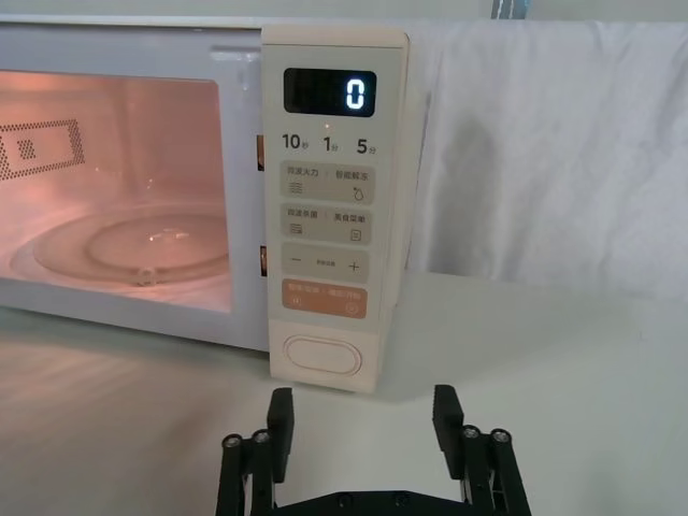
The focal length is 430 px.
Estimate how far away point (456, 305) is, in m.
0.469
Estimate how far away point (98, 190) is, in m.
0.546
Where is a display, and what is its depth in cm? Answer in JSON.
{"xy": [330, 91], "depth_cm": 23.4}
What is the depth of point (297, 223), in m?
0.268
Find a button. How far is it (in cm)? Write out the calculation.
Position in the image: (320, 355)
Opposite edges: (283, 349), (362, 361)
Span in pixels = √((362 − 283)² + (361 − 349)²) = 80 px
Physical span ≈ 5.8 cm
Depth = focal length × physical span / span in pixels = 430 × 5.8 / 80 = 31.2 cm
